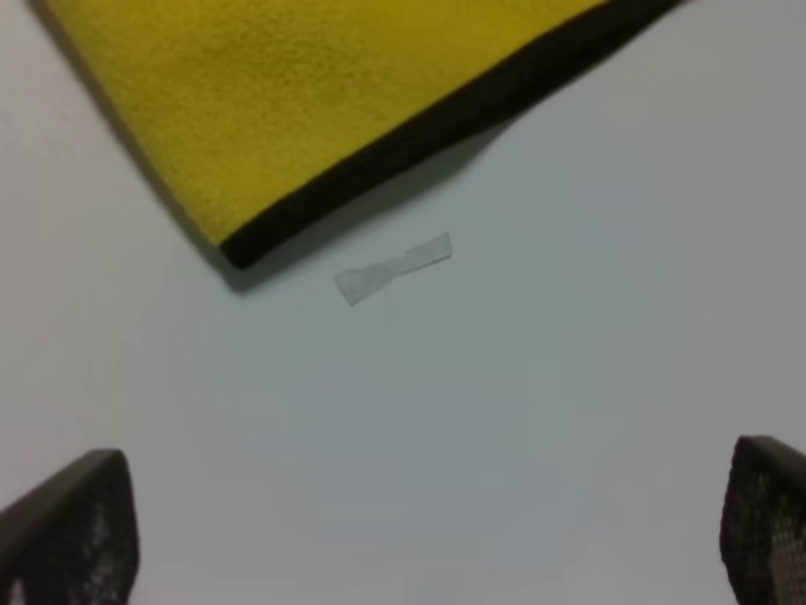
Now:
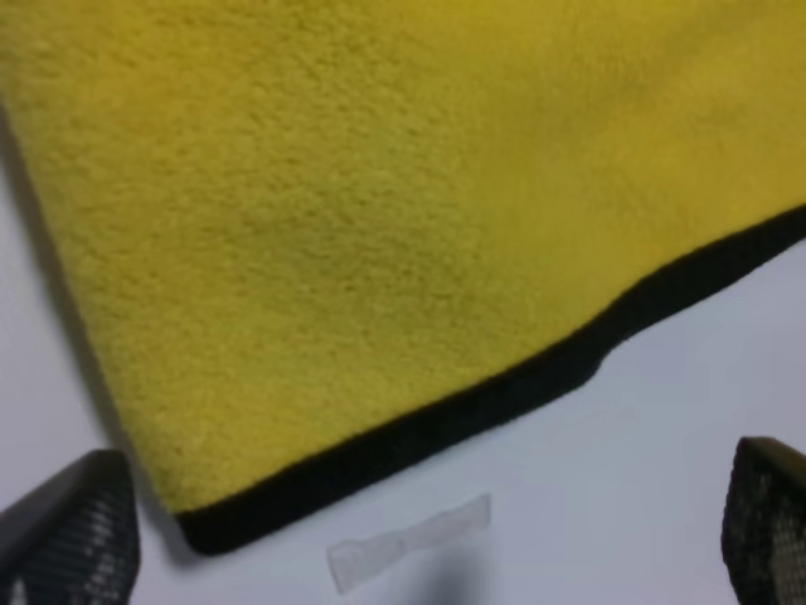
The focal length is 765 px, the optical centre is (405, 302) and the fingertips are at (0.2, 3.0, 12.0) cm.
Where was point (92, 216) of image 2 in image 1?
[117, 64]
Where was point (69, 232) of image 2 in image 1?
[109, 78]
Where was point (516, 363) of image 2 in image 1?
[415, 114]
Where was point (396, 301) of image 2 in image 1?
[319, 85]
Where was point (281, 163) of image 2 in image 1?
[217, 8]
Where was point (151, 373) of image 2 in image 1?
[178, 155]
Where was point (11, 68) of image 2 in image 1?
out of view
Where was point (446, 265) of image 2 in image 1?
[343, 52]
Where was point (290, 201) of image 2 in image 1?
[228, 31]
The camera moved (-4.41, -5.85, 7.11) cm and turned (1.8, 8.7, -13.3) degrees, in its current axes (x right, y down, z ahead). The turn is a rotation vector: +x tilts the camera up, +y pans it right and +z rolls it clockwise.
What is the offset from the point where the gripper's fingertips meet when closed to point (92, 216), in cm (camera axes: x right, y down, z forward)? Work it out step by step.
Match in image 1: (117, 64)
Lens distortion: small
With the camera's turn undone = (117, 64) rotated by (-1.8, -8.7, 13.3) degrees = (46, -2)
Parallax in y = -2 − 216 = -218 px
Pixels from centre = -2 − 302 = -304 px
Depth = (focal length × move down − pixels from centre × move ahead) ÷ parallax = (765 × (-5.85) − (-304) × 7.11) ÷ (-218) = (-4475.25 − (-2161.44)) ÷ (-218) = -2313.81 ÷ (-218) = 10.6 cm
Right of the camera = (x − centre x) × depth ÷ focal length = (92 − 405) × 10.6 ÷ 765 = -4.3 cm
Down from the camera = (y − centre y) × depth ÷ focal length = (216 − 302) × 10.6 ÷ 765 = -1.2 cm
Offset = (right, down, depth) − fingertips = (-4.3, -1.2, 10.6) − (0.2, 3.0, 12.0) = (-4.5, -4.2, -1.4) cm
Between the fingers? no
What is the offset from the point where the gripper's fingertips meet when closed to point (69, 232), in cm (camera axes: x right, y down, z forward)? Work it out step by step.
Match in image 1: (109, 78)
Lens distortion: small
With the camera's turn undone = (109, 78) rotated by (-1.8, -8.7, 13.3) degrees = (33, 10)
Parallax in y = 10 − 232 = -222 px
Pixels from centre = 10 − 302 = -292 px
Depth = (focal length × move down − pixels from centre × move ahead) ÷ parallax = (765 × (-5.85) − (-292) × 7.11) ÷ (-222) = (-4475.25 − (-2076.12)) ÷ (-222) = -2399.13 ÷ (-222) = 10.8 cm
Right of the camera = (x − centre x) × depth ÷ focal length = (69 − 405) × 10.8 ÷ 765 = -4.7 cm
Down from the camera = (y − centre y) × depth ÷ focal length = (232 − 302) × 10.8 ÷ 765 = -1.0 cm
Offset = (right, down, depth) − fingertips = (-4.7, -1.0, 10.8) − (0.2, 3.0, 12.0) = (-4.9, -4.0, -1.2) cm
Between the fingers? no
